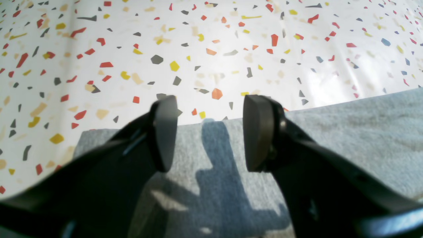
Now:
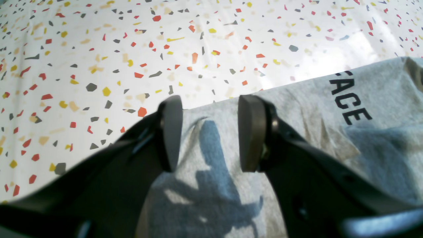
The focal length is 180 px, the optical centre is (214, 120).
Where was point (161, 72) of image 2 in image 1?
[237, 51]
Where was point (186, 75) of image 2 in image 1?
[266, 58]
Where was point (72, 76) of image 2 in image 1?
[135, 45]
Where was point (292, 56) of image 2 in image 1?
[386, 50]
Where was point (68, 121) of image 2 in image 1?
[131, 95]
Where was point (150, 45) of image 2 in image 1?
[223, 21]
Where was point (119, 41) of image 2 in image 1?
[187, 12]
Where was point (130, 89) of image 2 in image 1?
[202, 66]
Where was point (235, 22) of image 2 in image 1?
[319, 5]
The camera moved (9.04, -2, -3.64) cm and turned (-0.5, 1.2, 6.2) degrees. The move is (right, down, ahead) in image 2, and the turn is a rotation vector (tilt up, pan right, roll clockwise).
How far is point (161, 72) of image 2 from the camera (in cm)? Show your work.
Same point in image 1: (237, 51)
Lens distortion: small
Without the rotation = (237, 51) rotated by (0.5, -1.2, -6.2) degrees = (226, 47)
Shift in x = 226 - 161 = 65 px
Pixels from centre = 226 - 214 = 12 px
Depth = (focal length × move right - pixels from centre × move ahead) / shift = (180 × 9.04 - 12 × (-3.64)) / 65 = (1627.2 - (-43.68)) / 65 = 1670.88 / 65 = 25.7 cm
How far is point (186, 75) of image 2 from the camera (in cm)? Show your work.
Same point in image 1: (266, 58)
Lens distortion: small
Without the rotation = (266, 58) rotated by (0.5, -1.2, -6.2) degrees = (255, 52)
Shift in x = 255 - 186 = 69 px
Pixels from centre = 255 - 214 = 41 px
Depth = (focal length × move right - pixels from centre × move ahead) / shift = (180 × 9.04 - 41 × (-3.64)) / 69 = (1627.2 - (-149.24)) / 69 = 1776.44 / 69 = 25.7 cm
